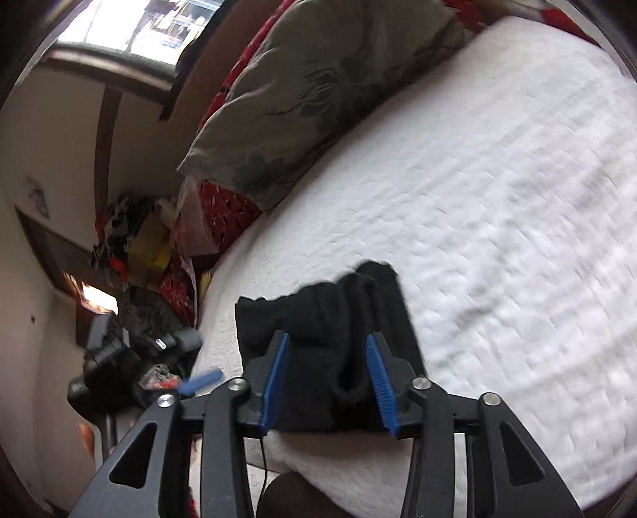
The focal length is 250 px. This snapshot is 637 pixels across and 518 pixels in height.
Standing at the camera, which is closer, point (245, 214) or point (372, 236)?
point (372, 236)

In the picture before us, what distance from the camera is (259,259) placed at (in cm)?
49.4

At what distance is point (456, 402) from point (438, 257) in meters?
0.133

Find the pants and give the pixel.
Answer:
(319,319)

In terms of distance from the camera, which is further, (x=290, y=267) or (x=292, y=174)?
(x=292, y=174)

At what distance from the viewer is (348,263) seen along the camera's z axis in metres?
0.260

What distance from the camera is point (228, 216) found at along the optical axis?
2.429 feet

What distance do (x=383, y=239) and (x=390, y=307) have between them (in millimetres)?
80

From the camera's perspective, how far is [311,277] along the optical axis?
0.303 m

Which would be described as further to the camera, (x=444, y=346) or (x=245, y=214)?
(x=245, y=214)

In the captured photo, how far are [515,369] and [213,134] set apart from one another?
572 millimetres

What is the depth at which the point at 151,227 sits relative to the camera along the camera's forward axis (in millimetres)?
942

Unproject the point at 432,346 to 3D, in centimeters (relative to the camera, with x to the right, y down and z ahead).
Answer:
(7.8, 5.2, 16.0)

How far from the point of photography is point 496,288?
0.441ft

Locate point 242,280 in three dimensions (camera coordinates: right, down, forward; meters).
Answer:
(-0.187, 0.015, 0.535)

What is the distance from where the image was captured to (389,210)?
24.0 centimetres

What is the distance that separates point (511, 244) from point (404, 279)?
9.4 cm

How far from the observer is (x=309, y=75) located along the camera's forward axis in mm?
308
